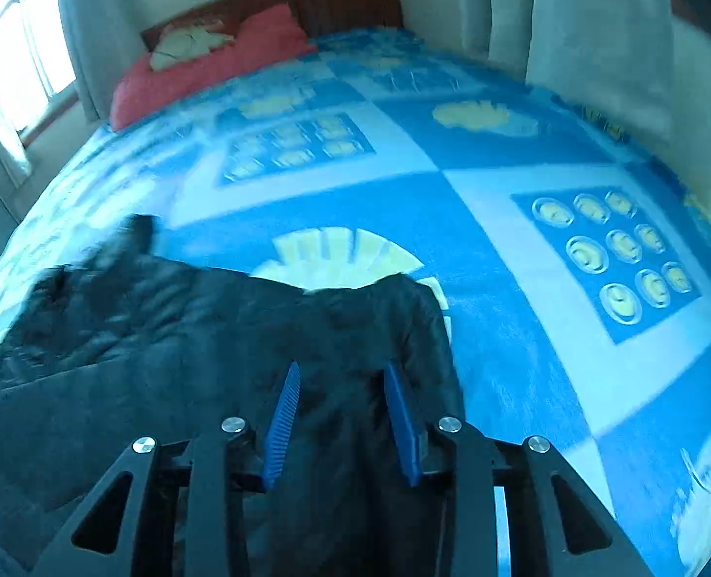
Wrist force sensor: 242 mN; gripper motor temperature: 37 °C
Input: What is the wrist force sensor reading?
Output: 242 mN
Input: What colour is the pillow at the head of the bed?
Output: Red or pinkish red
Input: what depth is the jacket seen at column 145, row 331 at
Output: 153mm
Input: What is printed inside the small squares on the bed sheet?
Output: The small squares have rows of round, pale yellow smiley faces.
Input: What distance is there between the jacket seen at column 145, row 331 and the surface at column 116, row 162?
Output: 562mm
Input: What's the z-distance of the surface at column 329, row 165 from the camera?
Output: 266mm
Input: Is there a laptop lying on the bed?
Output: No, there is no laptop on the bed.
